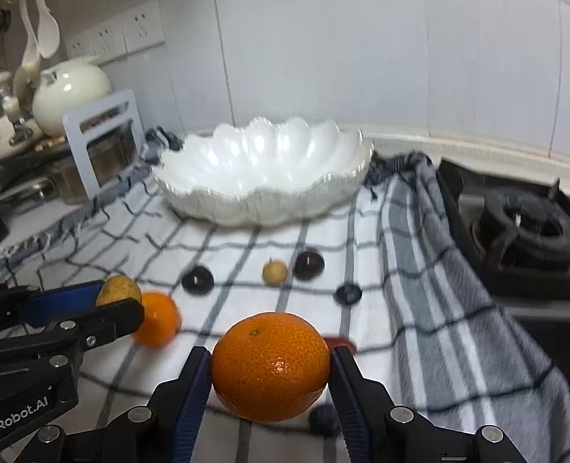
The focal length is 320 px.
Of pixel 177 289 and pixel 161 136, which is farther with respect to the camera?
pixel 161 136

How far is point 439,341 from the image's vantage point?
20.2 centimetres

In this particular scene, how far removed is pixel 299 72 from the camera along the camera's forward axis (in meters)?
0.484

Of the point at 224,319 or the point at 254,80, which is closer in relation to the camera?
the point at 224,319

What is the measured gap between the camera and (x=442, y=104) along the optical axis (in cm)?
45.5

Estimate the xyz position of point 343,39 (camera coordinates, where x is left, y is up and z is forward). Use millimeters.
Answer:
(-95, 308, 437)

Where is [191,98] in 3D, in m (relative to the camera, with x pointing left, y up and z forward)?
(0.169, 0.251, 0.544)

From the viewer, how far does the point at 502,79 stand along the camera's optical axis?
39.7cm

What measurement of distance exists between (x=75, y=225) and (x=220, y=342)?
1.389ft

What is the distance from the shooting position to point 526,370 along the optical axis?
155 millimetres

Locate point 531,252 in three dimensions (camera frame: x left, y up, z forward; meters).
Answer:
(-0.226, -0.011, 0.229)

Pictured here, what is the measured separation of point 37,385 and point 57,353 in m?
0.027

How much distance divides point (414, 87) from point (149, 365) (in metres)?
0.520

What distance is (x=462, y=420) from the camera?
148 millimetres

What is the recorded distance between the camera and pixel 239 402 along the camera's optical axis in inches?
3.80

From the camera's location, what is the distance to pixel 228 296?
27.4 cm

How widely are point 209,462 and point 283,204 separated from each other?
22.9cm

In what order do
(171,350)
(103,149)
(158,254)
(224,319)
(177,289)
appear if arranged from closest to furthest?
(171,350)
(224,319)
(177,289)
(158,254)
(103,149)

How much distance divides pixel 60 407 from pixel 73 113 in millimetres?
463

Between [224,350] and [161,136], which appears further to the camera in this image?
[161,136]

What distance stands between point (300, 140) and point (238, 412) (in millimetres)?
458

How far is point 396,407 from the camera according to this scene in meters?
0.073

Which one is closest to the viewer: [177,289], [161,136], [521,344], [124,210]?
[521,344]
